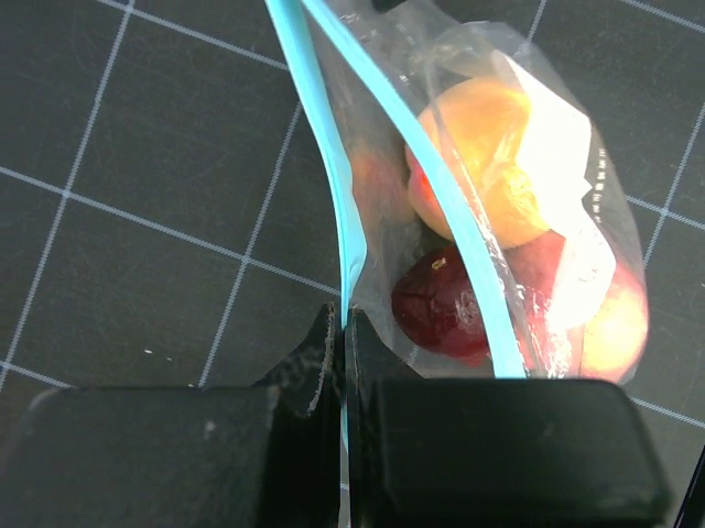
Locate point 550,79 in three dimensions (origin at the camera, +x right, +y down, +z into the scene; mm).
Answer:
(111, -106, 242)

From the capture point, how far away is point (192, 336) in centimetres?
24.4

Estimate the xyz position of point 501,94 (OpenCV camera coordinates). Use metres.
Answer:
(0.055, -0.064, 0.160)

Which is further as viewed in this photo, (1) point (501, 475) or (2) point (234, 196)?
(2) point (234, 196)

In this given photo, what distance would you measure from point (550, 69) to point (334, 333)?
0.705ft

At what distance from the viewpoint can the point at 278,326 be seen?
0.801 ft

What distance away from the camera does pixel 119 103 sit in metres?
0.24

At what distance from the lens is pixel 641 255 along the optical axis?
0.25 meters

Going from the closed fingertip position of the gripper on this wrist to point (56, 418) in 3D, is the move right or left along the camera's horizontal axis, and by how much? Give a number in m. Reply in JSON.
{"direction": "left", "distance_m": 0.019}

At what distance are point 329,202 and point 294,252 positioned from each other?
0.112ft

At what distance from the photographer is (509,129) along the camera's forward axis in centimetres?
15.5

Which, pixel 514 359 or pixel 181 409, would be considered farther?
pixel 514 359

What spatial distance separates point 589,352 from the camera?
168mm

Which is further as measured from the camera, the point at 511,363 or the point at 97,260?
the point at 97,260

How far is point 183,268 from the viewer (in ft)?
0.80

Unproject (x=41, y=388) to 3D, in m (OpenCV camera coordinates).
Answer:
(-0.178, 0.070, 0.243)

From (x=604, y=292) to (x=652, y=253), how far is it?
4.84 inches

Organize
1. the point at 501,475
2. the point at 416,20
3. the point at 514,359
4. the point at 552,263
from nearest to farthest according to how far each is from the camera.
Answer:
1. the point at 501,475
2. the point at 514,359
3. the point at 552,263
4. the point at 416,20

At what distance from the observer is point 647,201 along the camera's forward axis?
0.806ft

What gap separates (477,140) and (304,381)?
11.7cm

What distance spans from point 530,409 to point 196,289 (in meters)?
0.23

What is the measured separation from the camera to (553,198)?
0.501 feet

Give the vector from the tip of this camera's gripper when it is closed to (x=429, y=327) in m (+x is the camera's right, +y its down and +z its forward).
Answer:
(0.036, 0.008, 0.040)

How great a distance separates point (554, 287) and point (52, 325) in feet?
0.85

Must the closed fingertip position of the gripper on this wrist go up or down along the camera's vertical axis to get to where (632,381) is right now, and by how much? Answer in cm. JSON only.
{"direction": "down", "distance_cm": 4.9}

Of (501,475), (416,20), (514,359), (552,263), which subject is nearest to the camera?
(501,475)

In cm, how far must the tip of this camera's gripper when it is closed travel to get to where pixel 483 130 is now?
8.7
